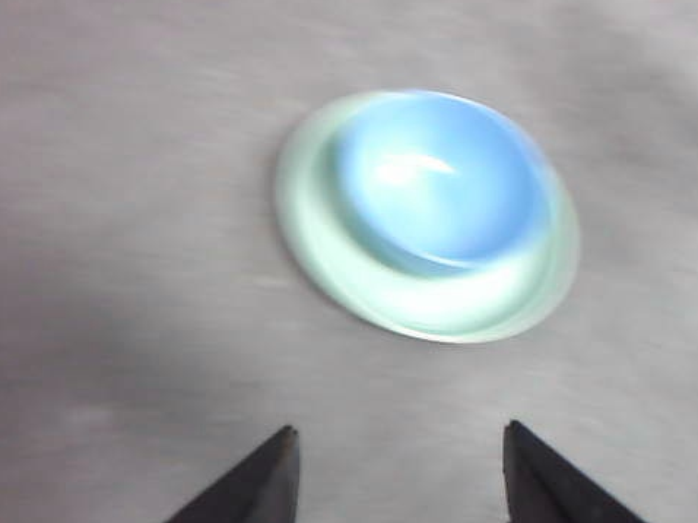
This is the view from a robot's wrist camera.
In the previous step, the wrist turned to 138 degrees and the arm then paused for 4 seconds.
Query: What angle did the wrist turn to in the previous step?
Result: The wrist turned to 138 degrees.
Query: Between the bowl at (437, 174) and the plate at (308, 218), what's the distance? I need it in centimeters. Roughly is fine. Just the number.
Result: 11
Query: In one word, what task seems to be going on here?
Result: Stacking
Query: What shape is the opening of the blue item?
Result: The opening is round.
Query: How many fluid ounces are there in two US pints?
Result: There are 32 US fluid ounces in two US pints.
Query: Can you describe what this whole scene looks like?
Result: A blue bowl sits on a pale green plate, which rests on a plain grey surface. Two dark gripper fingers reach in from the bottom edge. The picture is blurry, as if the camera was moving.
